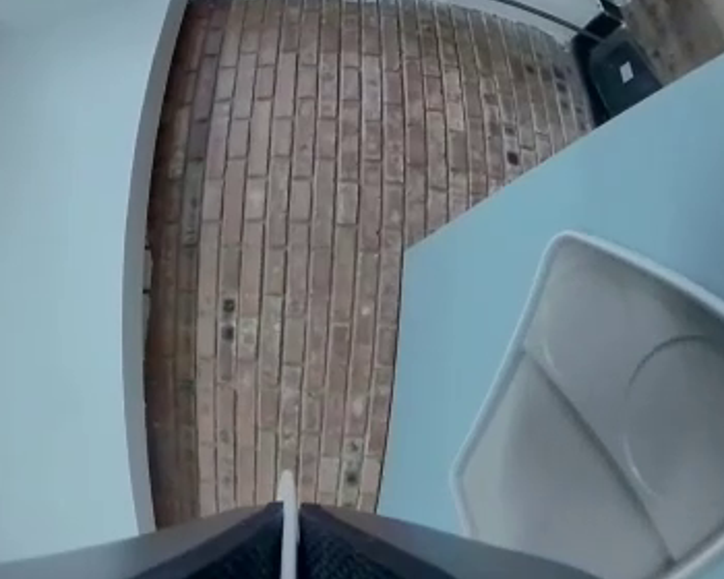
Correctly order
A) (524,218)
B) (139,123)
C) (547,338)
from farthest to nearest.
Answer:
(139,123)
(524,218)
(547,338)

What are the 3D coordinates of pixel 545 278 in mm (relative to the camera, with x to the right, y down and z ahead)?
(168, -15, 284)

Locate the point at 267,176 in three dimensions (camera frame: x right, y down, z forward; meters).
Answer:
(-0.243, -0.314, 0.829)

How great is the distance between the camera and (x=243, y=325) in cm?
78.2

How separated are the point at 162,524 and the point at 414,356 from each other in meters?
0.952

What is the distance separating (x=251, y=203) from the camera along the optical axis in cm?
81.6

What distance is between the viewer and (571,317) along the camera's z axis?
0.246 m

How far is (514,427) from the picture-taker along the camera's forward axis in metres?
0.288

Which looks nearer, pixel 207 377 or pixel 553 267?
pixel 553 267

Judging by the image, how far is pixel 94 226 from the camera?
0.616m

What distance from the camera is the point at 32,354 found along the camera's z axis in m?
0.553

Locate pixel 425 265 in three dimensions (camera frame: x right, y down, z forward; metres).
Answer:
(0.133, -0.052, 0.686)

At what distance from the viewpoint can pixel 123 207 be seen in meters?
0.632

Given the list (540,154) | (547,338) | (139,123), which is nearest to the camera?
(547,338)

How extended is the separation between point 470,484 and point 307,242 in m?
0.668

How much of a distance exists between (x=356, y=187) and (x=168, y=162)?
54.0cm

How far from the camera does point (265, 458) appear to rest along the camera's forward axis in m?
0.756

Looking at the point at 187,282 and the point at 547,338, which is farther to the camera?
the point at 187,282

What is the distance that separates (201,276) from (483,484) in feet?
2.576

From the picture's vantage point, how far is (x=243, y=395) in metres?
0.764

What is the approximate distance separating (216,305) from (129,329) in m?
0.237

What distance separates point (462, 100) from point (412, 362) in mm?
802

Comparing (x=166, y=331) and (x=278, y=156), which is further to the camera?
(x=278, y=156)
